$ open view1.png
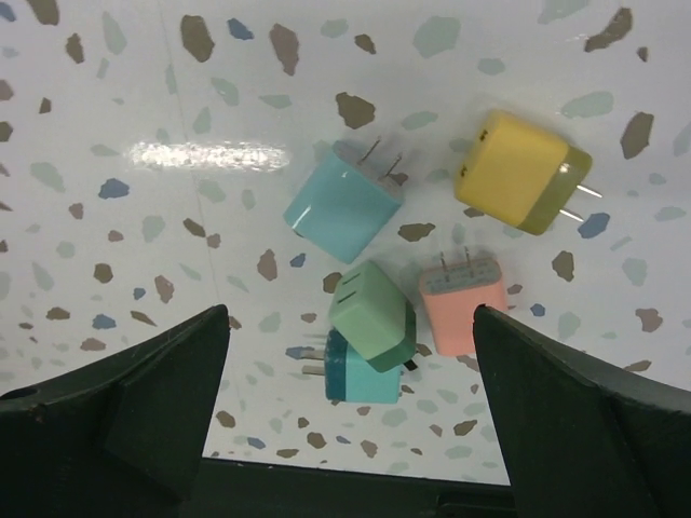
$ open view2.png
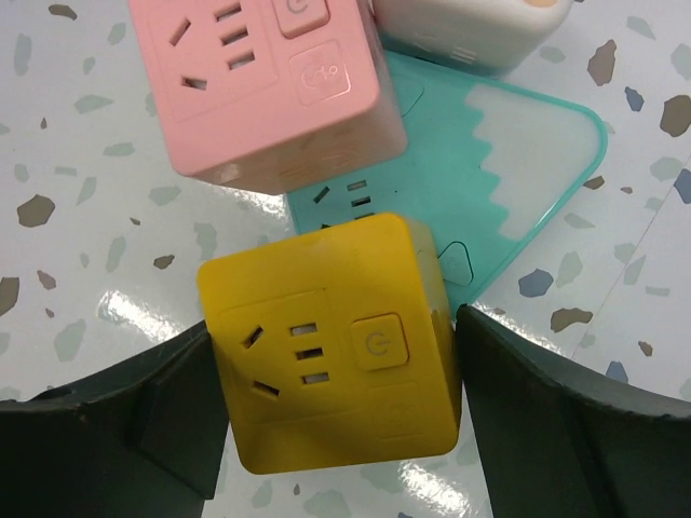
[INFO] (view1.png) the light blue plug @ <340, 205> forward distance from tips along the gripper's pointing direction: 2.5 in.
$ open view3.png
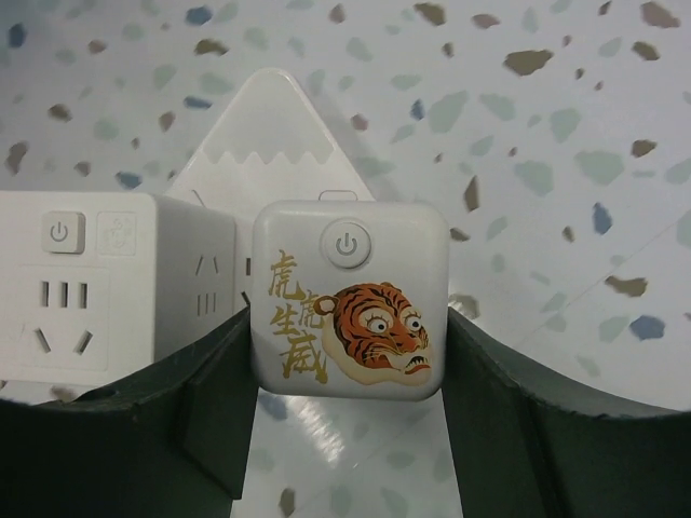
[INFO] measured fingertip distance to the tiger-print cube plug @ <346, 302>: 1.3 in.
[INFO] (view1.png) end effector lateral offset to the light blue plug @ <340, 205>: 0.2 in to the left.
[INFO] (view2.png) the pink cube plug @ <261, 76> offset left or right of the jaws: 0.8 in to the left.
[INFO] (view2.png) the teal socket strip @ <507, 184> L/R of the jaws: Right.
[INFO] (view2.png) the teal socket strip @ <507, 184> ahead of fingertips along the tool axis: 1.4 in.
